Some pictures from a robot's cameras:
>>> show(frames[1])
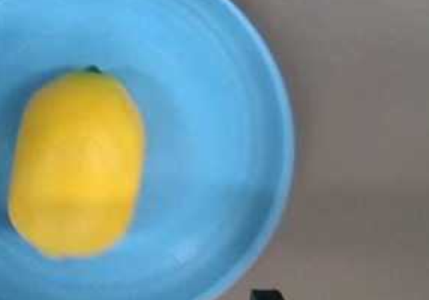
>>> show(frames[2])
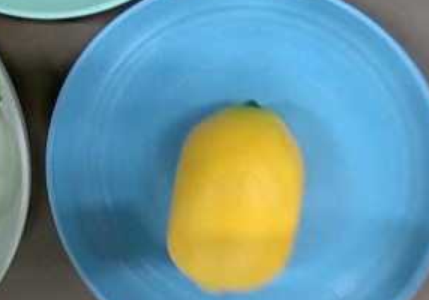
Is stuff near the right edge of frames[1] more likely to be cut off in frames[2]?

yes

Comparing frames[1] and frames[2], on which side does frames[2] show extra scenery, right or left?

left

